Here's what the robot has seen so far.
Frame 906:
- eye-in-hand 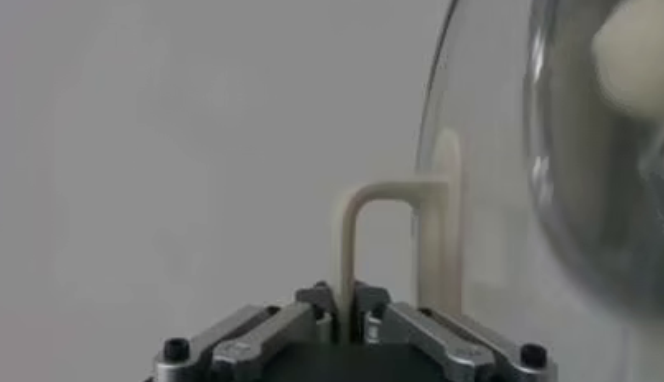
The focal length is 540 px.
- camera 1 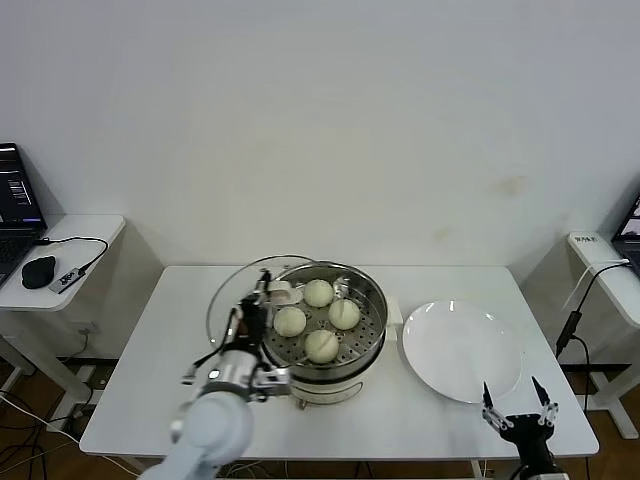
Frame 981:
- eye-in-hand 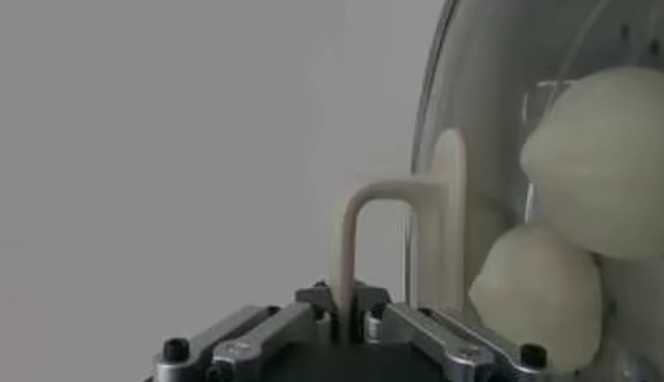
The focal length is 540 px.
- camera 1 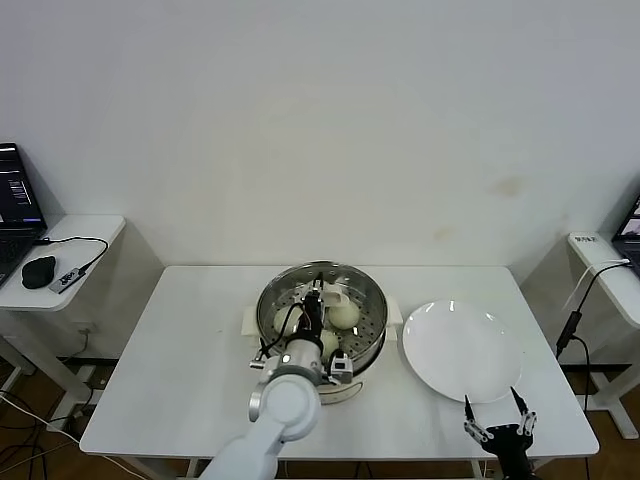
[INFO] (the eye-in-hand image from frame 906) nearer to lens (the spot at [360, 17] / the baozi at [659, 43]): baozi at [659, 43]
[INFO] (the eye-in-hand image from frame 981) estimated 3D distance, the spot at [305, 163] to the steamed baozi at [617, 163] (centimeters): 38
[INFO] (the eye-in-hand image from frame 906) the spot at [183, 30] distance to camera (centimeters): 56
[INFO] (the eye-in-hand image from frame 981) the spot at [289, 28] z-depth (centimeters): 52
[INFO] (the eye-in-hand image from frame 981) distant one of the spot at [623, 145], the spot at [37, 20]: spot at [37, 20]
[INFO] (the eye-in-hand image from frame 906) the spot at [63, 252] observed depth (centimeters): 59
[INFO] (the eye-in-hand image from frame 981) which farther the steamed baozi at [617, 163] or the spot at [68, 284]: spot at [68, 284]
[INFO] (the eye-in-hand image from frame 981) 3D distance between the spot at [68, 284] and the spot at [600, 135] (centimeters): 50
